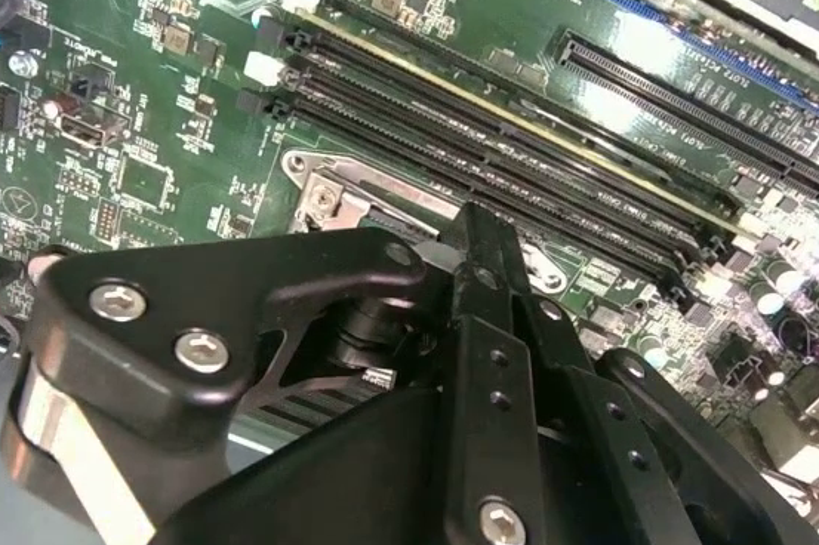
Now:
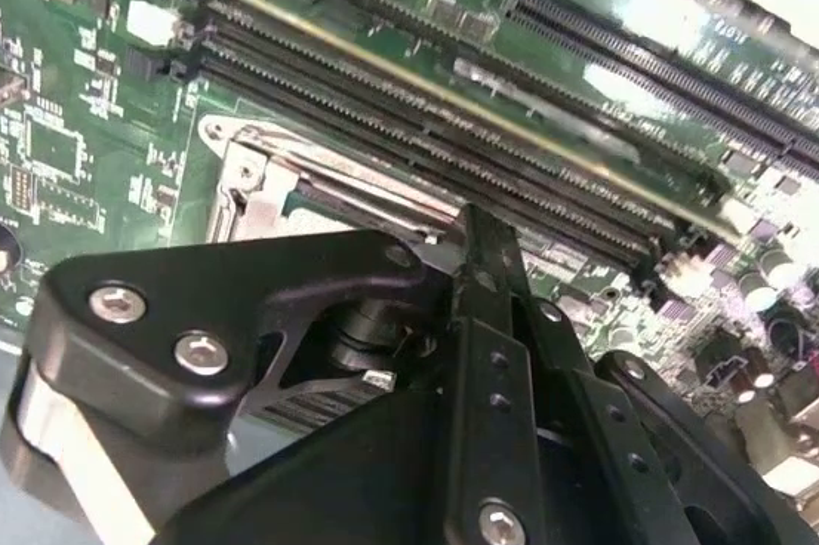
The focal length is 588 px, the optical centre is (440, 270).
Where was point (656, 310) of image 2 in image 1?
[685, 314]
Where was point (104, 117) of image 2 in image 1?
[195, 153]
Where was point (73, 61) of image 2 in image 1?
[175, 104]
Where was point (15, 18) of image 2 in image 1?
[128, 68]
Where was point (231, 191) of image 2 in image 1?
[306, 218]
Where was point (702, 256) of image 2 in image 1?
[722, 263]
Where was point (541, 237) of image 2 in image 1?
[579, 254]
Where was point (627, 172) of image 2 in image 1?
[661, 188]
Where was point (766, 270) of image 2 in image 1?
[772, 278]
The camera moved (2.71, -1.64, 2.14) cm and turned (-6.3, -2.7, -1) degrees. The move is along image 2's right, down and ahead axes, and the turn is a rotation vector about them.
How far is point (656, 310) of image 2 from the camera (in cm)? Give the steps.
In image 1: (685, 314)
Lens distortion: small
With the camera's turn undone = (685, 314) rotated by (6.3, 2.7, 1) degrees = (717, 254)
Disparity in x = 717 - 656 = 61 px
Pixels from centre = 717 - 440 = 277 px
Depth = (focal length × move right - pixels from centre × move ahead) / disparity = (588 × 2.71 - 277 × 2.14) / 61 = (1593.48 - 592.78) / 61 = 1000.7 / 61 = 16.4 cm
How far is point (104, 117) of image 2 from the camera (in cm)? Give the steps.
In image 1: (195, 153)
Lens distortion: small
With the camera's turn undone = (195, 153) rotated by (6.3, 2.7, 1) degrees = (223, 83)
Disparity in x = 223 - 104 = 119 px
Pixels from centre = 223 - 440 = -217 px
Depth = (focal length × move right - pixels from centre × move ahead) / disparity = (588 × 2.71 - (-217) × 2.14) / 119 = (1593.48 - (-464.38)) / 119 = 2057.86 / 119 = 17.3 cm
